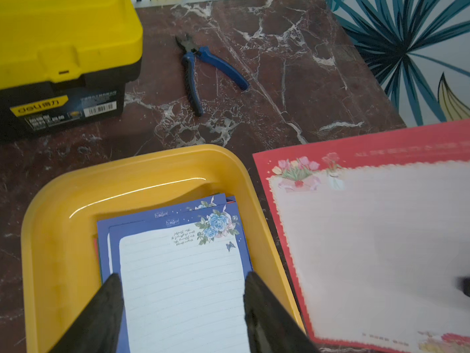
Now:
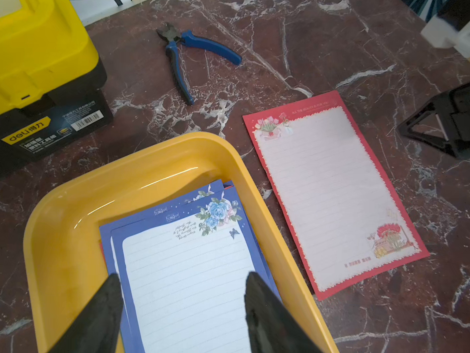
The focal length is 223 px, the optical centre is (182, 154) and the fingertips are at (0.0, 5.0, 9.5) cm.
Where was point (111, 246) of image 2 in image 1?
[108, 243]
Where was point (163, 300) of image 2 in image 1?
[156, 304]
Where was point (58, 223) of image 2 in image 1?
[55, 211]
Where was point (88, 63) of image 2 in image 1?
[134, 56]
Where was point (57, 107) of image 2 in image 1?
[80, 88]
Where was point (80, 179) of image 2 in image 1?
[92, 169]
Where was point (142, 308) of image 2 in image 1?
[134, 310]
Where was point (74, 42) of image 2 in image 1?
[129, 31]
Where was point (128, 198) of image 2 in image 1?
[130, 196]
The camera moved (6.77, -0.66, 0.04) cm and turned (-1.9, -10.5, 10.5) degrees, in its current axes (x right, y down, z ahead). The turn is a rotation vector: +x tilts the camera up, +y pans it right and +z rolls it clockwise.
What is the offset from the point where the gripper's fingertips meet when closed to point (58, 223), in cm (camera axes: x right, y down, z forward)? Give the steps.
In image 1: (55, 211)
Lens distortion: small
With the camera's turn undone = (55, 211) rotated by (1.9, 10.5, -10.5) degrees = (116, 216)
Parallax in x = 116 - 58 = 58 px
Pixels from centre = 116 - 182 = -66 px
Depth = (focal length * move right - pixels from centre * move ahead) / parallax = (223 * 6.77 - (-66) * 0.04) / 58 = (1509.71 - (-2.64)) / 58 = 1512.35 / 58 = 26.1 cm
Right of the camera ~ -14.6 cm
Down from the camera ~ 7.5 cm
Offset = (right, down, depth) - fingertips = (-14.6, 7.5, 26.1) - (0.0, 5.0, 9.5) = (-14.6, 2.5, 16.6) cm
Would closing now pinch that exact spot? no
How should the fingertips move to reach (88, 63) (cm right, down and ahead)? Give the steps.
In image 1: (134, 56)
Lens distortion: small
With the camera's turn undone = (134, 56) rotated by (1.9, 10.5, -10.5) degrees = (158, 57)
Parallax in x = 158 - 88 = 70 px
Pixels from centre = 158 - 182 = -24 px
Depth = (focal length * move right - pixels from centre * move ahead) / parallax = (223 * 6.77 - (-24) * 0.04) / 70 = (1509.71 - (-0.96)) / 70 = 1510.67 / 70 = 21.6 cm
Right of the camera ~ -9.2 cm
Down from the camera ~ -8.2 cm
Offset = (right, down, depth) - fingertips = (-9.2, -8.2, 21.6) - (0.0, 5.0, 9.5) = (-9.2, -13.2, 12.1) cm
Would closing now pinch that exact spot? no
